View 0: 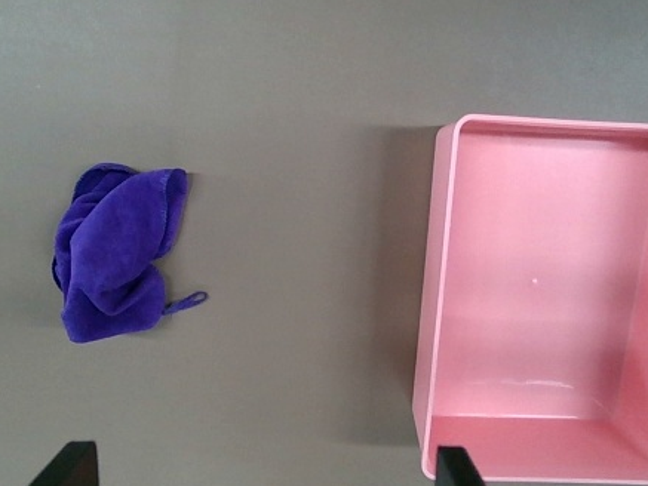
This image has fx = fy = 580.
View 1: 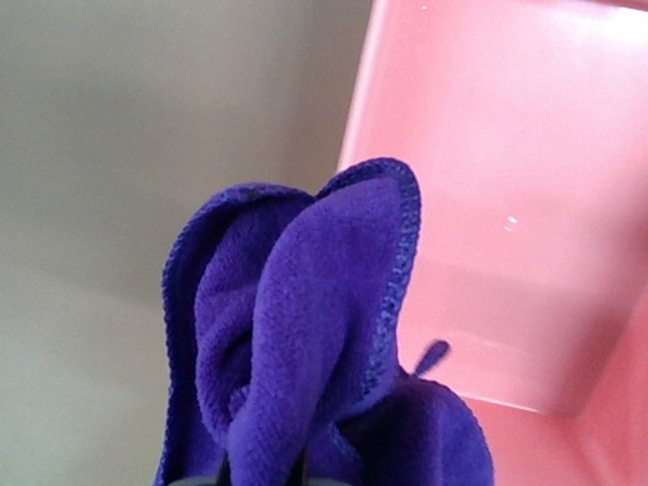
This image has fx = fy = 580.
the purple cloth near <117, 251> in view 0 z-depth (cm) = 50.1
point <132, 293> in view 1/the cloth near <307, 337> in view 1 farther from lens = point <132, 293> in view 1
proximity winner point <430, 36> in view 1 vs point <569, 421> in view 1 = point <430, 36> in view 1
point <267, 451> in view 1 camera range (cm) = 12.1
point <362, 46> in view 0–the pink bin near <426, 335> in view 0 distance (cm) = 27.4
